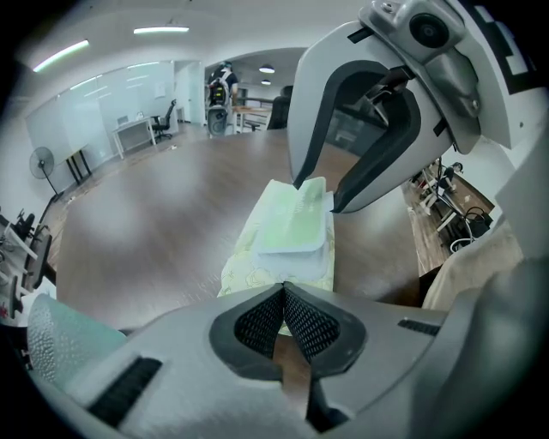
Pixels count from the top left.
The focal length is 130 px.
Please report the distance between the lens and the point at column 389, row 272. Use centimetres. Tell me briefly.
Estimated at 17.8 cm.
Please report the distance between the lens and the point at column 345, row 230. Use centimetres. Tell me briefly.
Estimated at 22.8 cm.
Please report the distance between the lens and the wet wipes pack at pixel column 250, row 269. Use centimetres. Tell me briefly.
Estimated at 11.7 cm.
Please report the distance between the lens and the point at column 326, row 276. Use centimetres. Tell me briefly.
Estimated at 11.9 cm.
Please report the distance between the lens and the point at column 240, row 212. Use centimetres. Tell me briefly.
Estimated at 21.6 cm.
